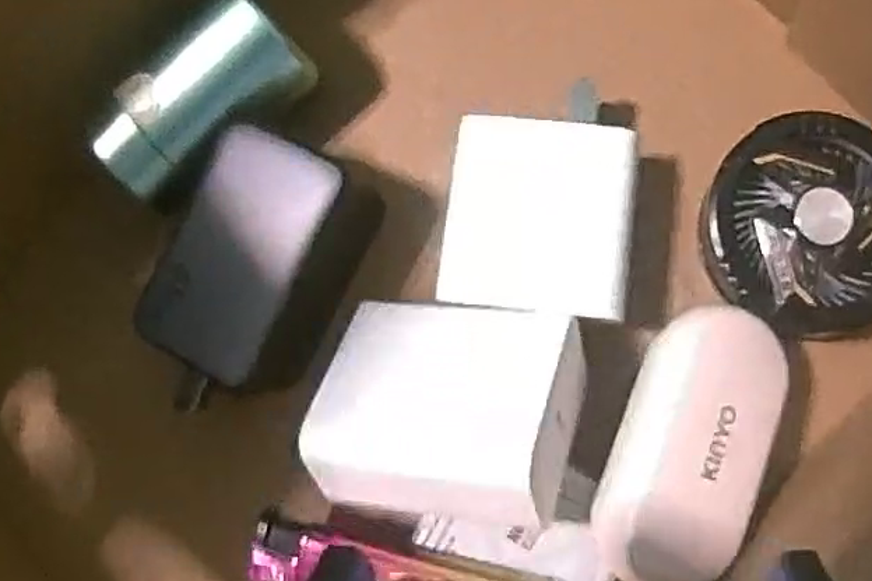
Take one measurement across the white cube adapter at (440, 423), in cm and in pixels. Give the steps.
Actual span ~ 4.9 cm
Opposite edges: (431, 512), (453, 305)
Span in pixels = sqrt((453 - 431)**2 + (512 - 305)**2) = 208 px
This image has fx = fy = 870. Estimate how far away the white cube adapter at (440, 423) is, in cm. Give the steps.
Distance from the camera = focal length * actual span / span in pixels = 870 * 4.9 / 208 = 20.5 cm
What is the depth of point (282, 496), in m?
0.242
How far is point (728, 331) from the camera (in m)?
0.207
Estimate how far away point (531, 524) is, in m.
0.199
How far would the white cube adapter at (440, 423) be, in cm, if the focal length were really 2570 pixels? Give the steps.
Distance from the camera = focal length * actual span / span in pixels = 2570 * 4.9 / 208 = 60.5 cm
